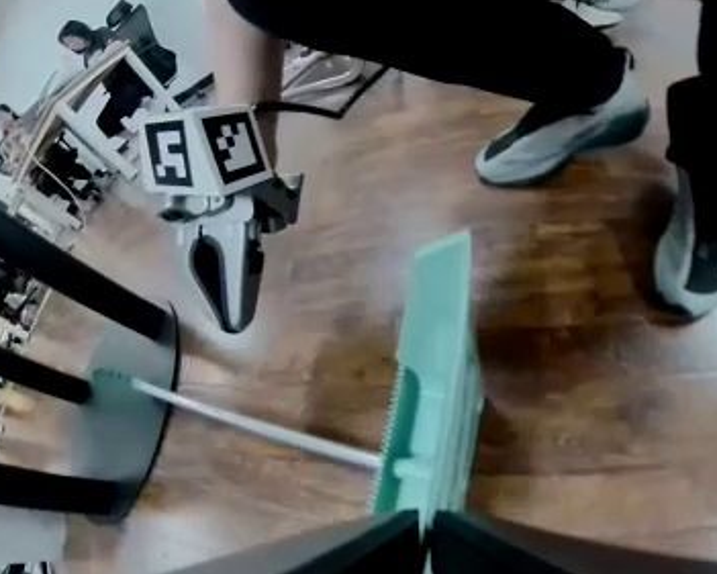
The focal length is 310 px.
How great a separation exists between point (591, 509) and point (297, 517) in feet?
1.069

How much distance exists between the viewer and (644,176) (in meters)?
0.355

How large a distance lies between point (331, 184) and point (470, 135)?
28.3cm

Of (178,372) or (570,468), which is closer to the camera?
(570,468)

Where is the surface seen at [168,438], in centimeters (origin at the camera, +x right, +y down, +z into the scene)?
(-34.4, 24.6, 47.1)

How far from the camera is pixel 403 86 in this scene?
0.798 m

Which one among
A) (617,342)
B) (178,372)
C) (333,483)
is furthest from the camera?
(178,372)

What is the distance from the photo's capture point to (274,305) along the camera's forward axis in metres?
0.518

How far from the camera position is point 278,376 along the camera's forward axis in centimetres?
43.3

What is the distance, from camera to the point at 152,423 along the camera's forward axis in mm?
500

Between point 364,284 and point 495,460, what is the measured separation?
11.54 inches

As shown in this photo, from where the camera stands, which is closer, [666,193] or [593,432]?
[593,432]

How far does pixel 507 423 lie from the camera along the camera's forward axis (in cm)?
26.9

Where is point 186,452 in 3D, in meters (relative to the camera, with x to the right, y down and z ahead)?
(-0.289, 0.252, 0.435)

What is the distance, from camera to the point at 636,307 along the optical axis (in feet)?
0.886

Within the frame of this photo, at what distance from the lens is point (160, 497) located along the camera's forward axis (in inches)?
16.32

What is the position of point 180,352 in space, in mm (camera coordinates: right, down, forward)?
(-352, 114, 574)

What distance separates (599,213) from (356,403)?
0.415 m

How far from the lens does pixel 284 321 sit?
0.486 metres

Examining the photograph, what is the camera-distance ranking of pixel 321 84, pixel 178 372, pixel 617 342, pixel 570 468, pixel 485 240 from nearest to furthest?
pixel 570 468 < pixel 617 342 < pixel 485 240 < pixel 178 372 < pixel 321 84

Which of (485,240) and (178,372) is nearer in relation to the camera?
(485,240)

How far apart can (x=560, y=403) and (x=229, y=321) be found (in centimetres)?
33.7

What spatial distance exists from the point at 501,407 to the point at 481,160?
0.389m
